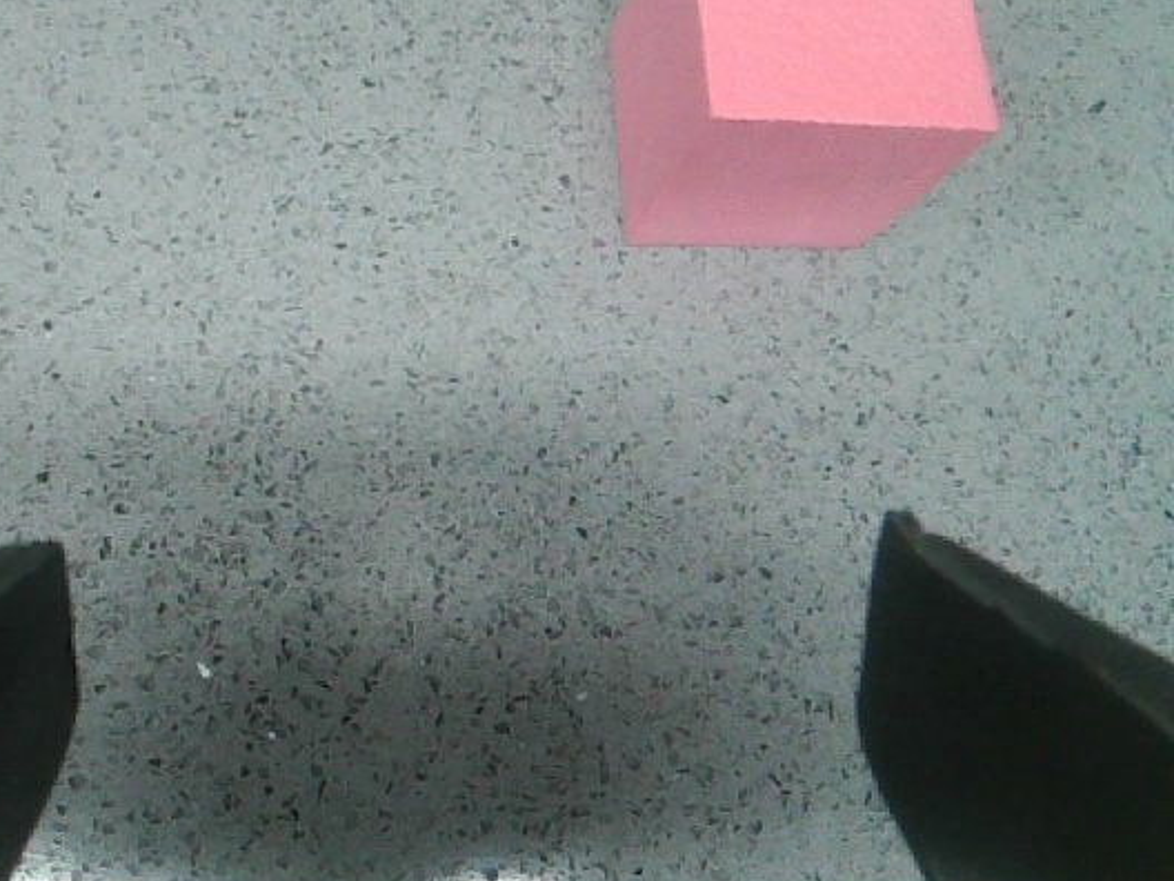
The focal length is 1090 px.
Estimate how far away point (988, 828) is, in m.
0.08
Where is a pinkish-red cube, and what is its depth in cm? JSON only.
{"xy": [801, 63], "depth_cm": 21.4}
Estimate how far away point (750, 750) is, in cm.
22.7
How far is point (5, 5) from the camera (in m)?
0.26
